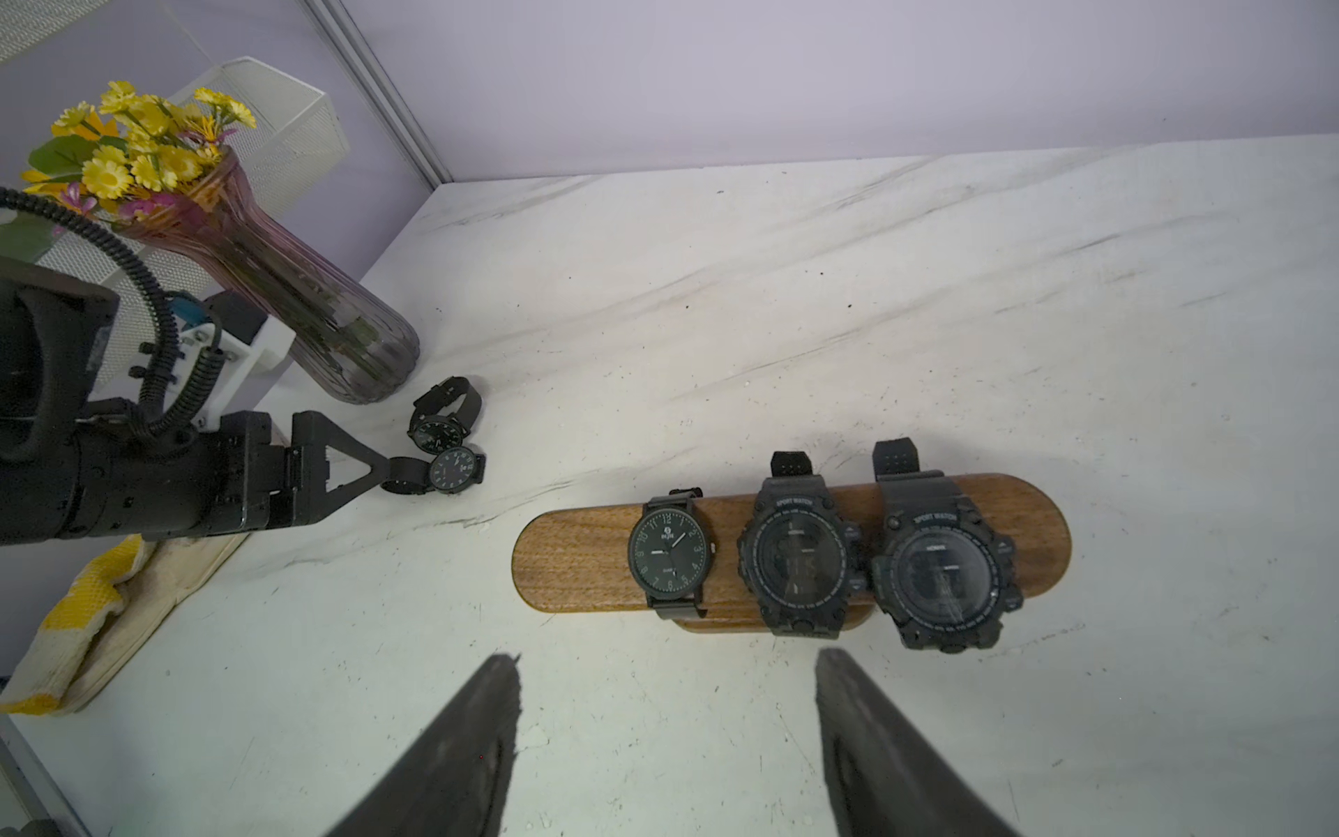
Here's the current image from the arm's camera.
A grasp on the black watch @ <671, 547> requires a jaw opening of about 42mm.
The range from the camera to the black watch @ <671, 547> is 224mm.
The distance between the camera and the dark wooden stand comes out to 244mm.
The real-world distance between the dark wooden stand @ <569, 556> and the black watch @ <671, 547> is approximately 57mm.
